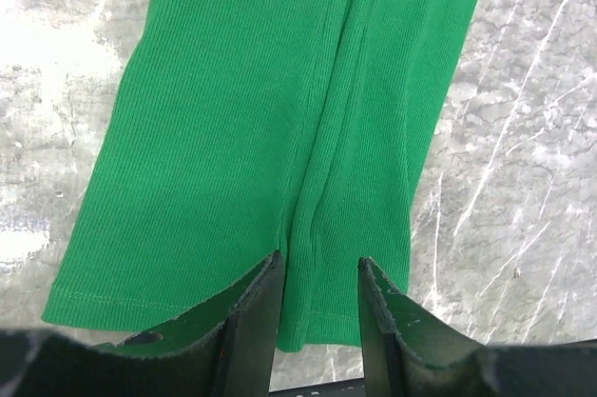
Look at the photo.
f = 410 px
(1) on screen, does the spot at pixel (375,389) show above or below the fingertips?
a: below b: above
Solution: a
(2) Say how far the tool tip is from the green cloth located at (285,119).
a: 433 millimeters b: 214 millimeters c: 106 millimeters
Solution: c
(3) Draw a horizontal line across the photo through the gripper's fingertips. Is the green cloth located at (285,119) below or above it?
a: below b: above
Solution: b
